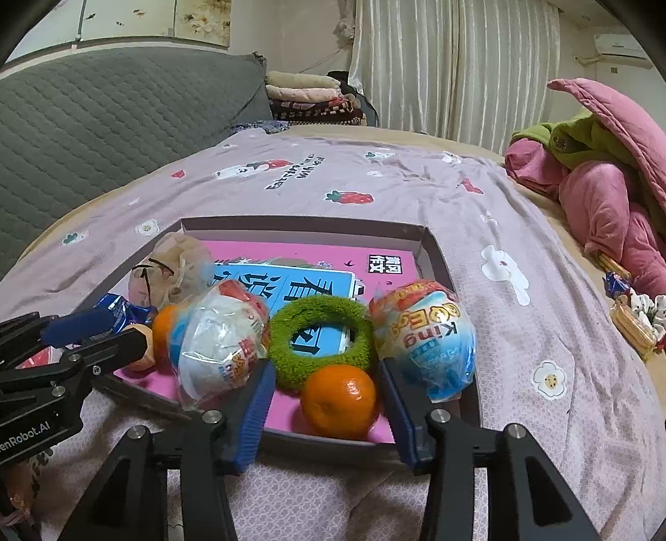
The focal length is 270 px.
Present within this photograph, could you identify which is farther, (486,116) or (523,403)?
(486,116)

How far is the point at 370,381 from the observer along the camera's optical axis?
110mm

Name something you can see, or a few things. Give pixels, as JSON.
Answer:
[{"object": "green ring", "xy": [321, 340]}]

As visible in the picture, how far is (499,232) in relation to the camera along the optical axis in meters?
0.34

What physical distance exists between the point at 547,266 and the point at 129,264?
0.50 meters

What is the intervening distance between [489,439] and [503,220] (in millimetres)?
415

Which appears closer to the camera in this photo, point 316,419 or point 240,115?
point 316,419

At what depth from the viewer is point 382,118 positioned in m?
2.31

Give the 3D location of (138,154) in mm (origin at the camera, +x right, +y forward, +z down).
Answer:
(-663, 680, -423)

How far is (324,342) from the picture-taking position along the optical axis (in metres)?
0.17

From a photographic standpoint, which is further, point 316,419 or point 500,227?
point 500,227

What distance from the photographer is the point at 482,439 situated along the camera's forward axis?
0.200 ft

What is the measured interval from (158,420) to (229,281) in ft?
0.33

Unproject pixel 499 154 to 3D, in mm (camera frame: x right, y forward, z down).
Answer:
(1680, 2148, -1226)

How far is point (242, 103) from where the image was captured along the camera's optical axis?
1249mm

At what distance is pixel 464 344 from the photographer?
0.361 ft

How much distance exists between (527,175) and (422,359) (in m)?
0.84

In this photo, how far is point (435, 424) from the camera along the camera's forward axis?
0.213 ft
